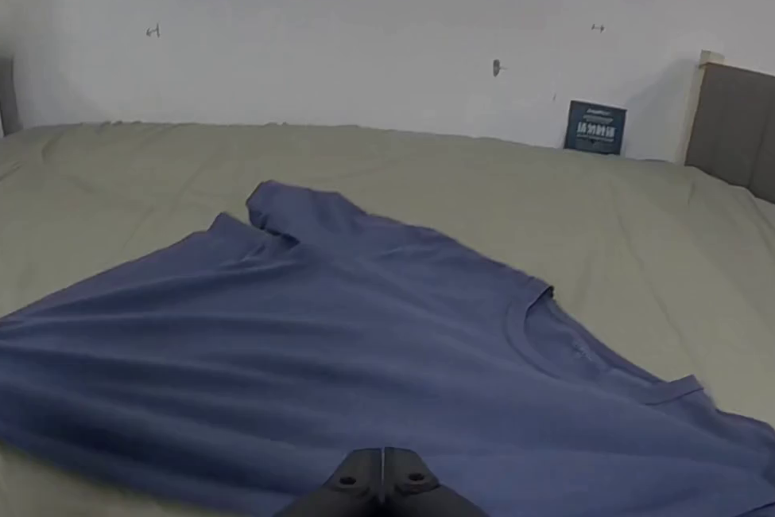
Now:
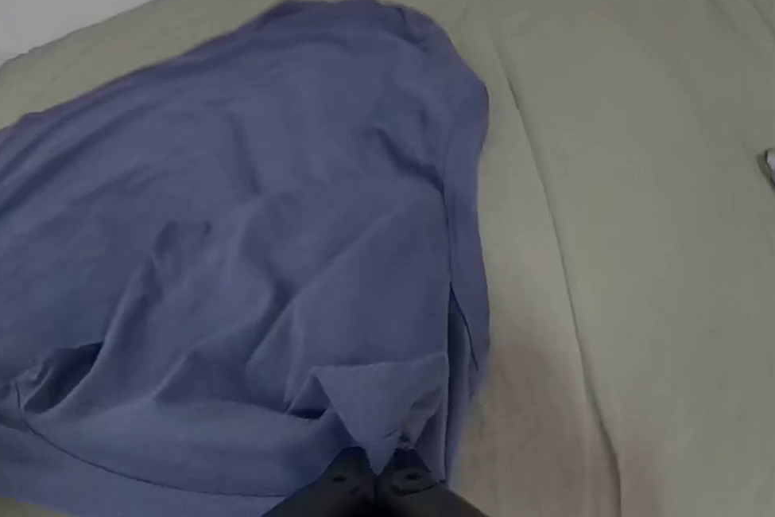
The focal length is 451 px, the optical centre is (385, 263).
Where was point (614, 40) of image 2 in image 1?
[718, 287]
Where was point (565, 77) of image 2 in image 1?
[698, 316]
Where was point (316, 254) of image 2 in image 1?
[613, 430]
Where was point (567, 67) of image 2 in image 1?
[696, 307]
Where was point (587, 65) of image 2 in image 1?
[707, 307]
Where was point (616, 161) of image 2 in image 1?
[741, 382]
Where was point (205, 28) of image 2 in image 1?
[373, 187]
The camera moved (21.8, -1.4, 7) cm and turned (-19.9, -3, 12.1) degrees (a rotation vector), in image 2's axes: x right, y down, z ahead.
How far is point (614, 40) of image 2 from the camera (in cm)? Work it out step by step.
Match in image 1: (718, 287)
Lens distortion: too large to triangulate
Estimated depth ≈ 34.8 cm
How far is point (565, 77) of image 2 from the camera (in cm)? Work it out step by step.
Match in image 1: (698, 316)
Lens distortion: too large to triangulate
Estimated depth ≈ 31.6 cm
